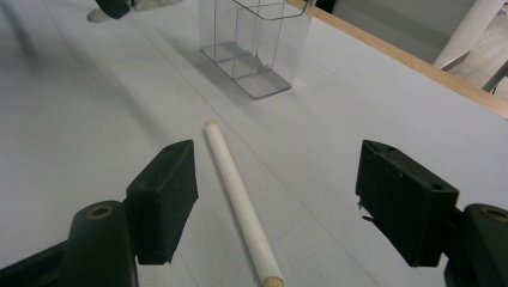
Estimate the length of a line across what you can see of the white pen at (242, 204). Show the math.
Actual size ~ 1.4 cm
Edge pixels: (232, 209), (251, 201)
Apparent size = sqrt((251 - 232)**2 + (209 - 201)**2) = 21 px
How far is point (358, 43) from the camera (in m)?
0.41
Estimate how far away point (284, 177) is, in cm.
21.5
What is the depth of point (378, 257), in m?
0.18
